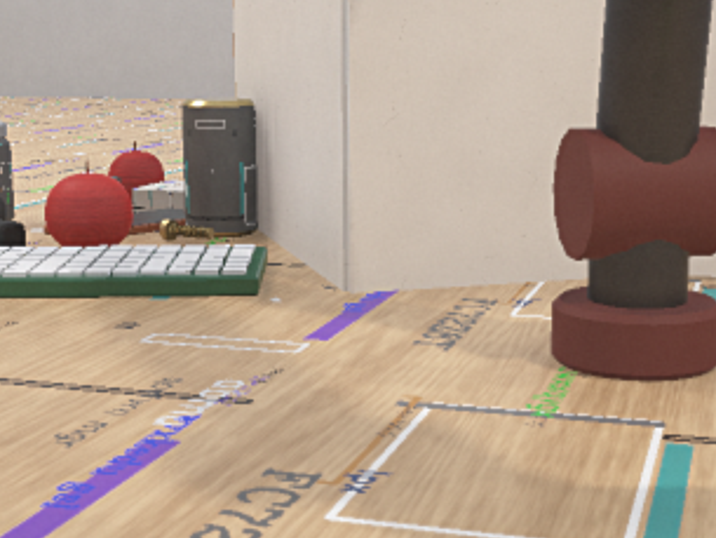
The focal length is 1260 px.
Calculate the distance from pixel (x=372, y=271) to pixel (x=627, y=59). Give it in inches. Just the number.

11.9

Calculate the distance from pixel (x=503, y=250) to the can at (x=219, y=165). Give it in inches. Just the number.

12.6

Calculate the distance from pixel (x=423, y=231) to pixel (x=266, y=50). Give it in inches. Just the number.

11.6

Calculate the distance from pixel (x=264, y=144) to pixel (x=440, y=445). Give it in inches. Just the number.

24.5

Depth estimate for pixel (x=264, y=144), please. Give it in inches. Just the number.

44.6

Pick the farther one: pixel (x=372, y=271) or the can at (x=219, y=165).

can at (x=219, y=165)

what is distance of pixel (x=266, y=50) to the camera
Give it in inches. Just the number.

43.4

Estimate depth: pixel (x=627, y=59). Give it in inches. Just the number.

24.9

